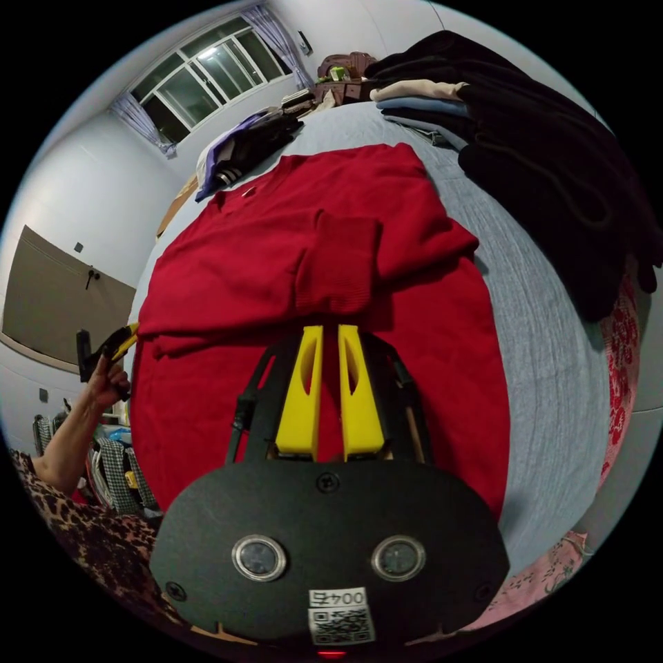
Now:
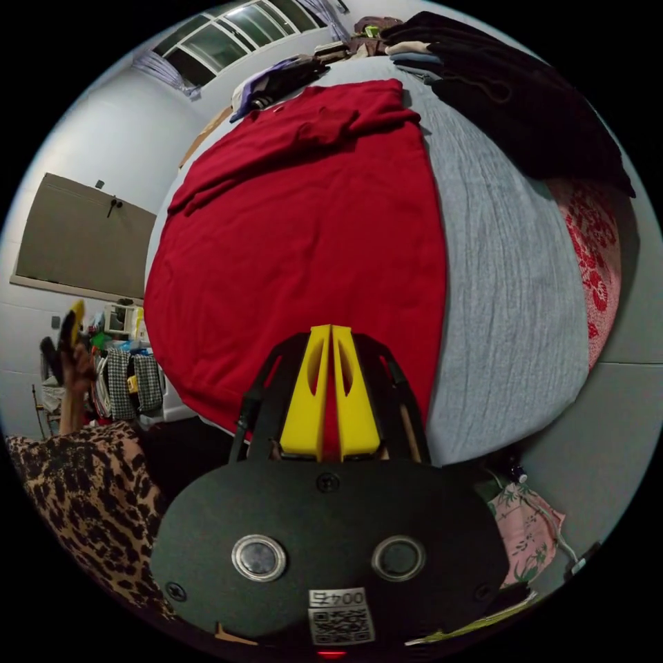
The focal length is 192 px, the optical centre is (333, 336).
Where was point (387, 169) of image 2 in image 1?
[448, 384]
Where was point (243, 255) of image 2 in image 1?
hidden
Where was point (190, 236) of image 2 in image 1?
[168, 401]
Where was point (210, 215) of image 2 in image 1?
[186, 385]
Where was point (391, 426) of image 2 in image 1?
on the gripper
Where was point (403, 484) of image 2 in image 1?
on the gripper
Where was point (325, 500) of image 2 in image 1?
on the gripper
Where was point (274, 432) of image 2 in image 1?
on the gripper
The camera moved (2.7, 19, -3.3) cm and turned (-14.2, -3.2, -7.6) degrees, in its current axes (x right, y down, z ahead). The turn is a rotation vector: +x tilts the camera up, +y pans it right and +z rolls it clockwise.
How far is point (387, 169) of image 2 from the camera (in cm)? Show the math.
Match in image 1: (448, 384)
Lens distortion: too large to triangulate
Estimated depth ~ 15.2 cm
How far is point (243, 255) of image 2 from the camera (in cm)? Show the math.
Match in image 1: hidden, so can't triangulate
Estimated depth ~ 20.8 cm
